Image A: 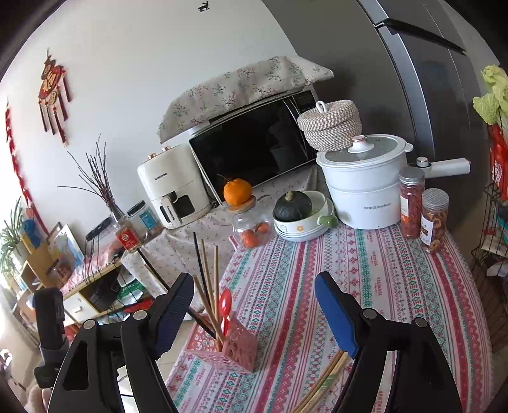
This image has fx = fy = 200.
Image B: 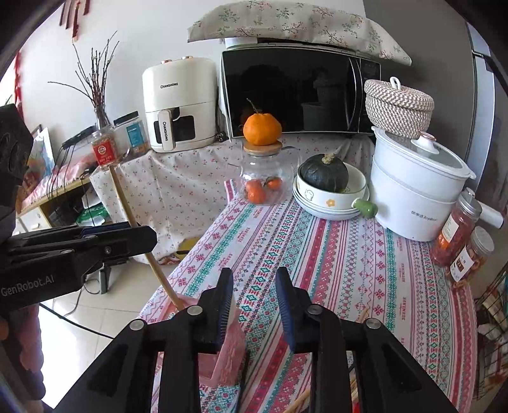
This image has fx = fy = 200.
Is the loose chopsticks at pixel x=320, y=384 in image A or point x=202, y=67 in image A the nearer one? the loose chopsticks at pixel x=320, y=384 in image A
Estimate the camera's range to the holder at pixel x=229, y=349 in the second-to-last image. 0.229 meters
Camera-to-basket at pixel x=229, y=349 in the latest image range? 0.146 meters
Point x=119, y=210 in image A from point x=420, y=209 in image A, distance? 1.182 meters
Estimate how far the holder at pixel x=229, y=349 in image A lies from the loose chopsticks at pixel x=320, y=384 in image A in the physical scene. 0.144 meters
